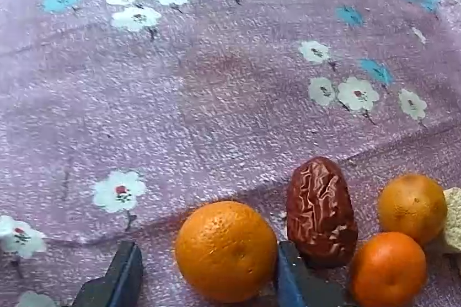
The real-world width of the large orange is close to 1.3 inches.
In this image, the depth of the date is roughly 4.7 inches.
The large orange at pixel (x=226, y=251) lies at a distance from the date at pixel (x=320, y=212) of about 1.6 inches.
